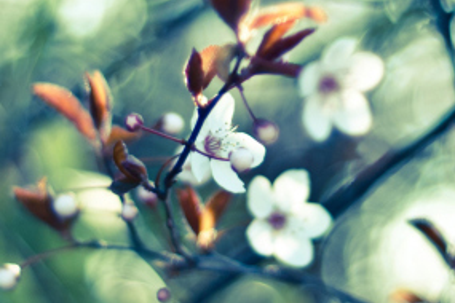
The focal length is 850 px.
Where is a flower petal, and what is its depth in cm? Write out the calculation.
Location: (353, 114)
Opposite edges: (348, 90), (355, 136)
Span in pixels = √((355 - 348)² + (136 - 90)²) = 47 px
Actual span ≈ 1.2 cm
Depth = focal length × actual span / span in pixels = 850 × 1.2 / 47 = 21.7 cm
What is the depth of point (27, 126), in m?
0.268
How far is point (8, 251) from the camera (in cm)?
25.9
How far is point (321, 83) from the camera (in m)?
0.222
